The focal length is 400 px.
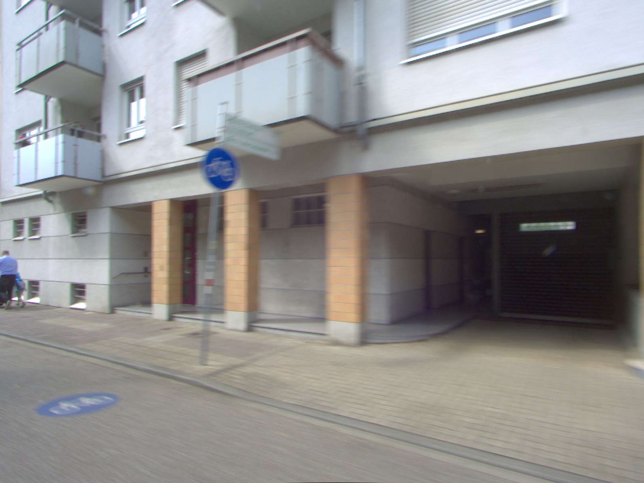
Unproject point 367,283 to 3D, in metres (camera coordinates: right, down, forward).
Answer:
(0.79, 0.70, 6.84)

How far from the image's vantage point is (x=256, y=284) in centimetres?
827

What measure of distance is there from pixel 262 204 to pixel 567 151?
6587 mm

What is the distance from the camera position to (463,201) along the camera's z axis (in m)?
11.1

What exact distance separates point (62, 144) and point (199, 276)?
186 inches

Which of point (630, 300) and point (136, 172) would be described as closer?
point (630, 300)

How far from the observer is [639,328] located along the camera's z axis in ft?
20.4

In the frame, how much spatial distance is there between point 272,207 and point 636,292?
7291mm

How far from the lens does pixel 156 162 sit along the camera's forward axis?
988 centimetres

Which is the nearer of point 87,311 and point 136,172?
point 136,172

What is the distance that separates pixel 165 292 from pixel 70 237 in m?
4.92

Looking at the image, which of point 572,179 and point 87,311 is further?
point 87,311

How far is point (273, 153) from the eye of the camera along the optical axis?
6.35 metres

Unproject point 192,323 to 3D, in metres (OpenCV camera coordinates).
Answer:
(-2.92, 1.79, 8.99)

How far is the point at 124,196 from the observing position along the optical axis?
10.6m

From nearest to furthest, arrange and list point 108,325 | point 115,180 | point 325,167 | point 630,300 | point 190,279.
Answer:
point 325,167, point 630,300, point 108,325, point 115,180, point 190,279

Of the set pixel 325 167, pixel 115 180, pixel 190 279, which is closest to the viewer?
pixel 325 167

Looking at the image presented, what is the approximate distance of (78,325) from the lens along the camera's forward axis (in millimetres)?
9159

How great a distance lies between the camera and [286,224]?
9.22 m

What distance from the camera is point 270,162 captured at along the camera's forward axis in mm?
7783

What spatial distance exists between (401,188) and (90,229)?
29.4 ft

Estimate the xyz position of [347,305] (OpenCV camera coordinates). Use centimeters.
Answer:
(44, 105, 668)

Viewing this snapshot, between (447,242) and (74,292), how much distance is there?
11.2 metres
